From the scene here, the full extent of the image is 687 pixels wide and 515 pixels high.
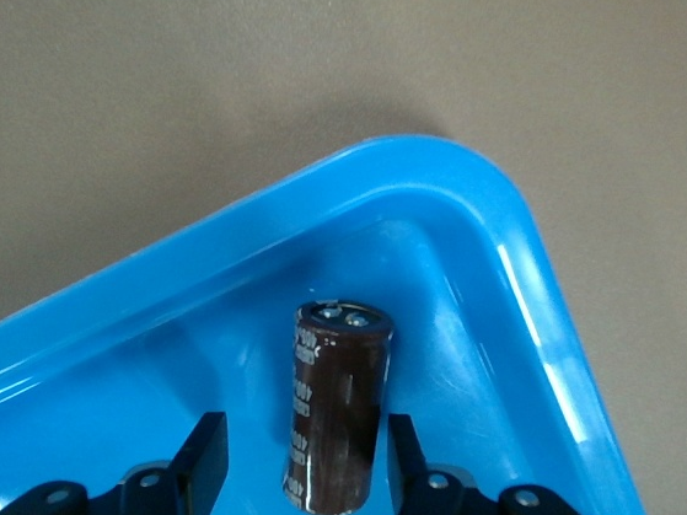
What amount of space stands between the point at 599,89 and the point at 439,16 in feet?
0.173

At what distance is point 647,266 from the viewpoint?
6.13 inches

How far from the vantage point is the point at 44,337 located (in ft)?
0.419

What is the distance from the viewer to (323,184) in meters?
0.119

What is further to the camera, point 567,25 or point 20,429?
point 20,429

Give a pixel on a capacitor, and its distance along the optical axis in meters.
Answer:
[337, 422], 0.133 meters

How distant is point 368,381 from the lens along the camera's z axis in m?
0.132

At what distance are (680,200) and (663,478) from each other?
102mm

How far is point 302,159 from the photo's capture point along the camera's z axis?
0.490ft

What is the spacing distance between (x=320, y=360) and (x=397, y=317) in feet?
0.125

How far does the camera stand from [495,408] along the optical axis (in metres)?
0.163

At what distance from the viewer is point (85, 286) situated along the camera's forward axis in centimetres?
12.5

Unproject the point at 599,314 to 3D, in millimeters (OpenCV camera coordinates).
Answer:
(85, 19, 159)

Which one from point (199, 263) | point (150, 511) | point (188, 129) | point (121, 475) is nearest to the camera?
point (150, 511)

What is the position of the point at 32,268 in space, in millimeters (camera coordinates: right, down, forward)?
(-105, 4, 157)

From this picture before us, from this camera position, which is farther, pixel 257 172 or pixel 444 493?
pixel 257 172

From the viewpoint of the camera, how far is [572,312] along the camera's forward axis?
159 mm

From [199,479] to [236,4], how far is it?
135 millimetres
